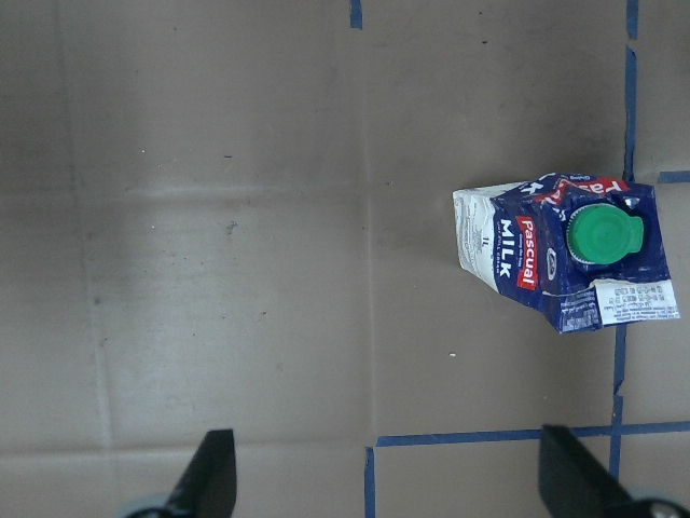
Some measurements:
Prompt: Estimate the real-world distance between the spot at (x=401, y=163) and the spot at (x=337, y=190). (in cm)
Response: Just about 6 cm.

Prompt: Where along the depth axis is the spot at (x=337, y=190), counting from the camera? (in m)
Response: About 0.44 m.

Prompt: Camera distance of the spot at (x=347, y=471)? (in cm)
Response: Close to 48 cm.

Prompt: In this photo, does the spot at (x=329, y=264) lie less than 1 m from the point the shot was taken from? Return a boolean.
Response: True

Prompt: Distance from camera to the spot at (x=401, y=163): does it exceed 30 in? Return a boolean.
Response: False

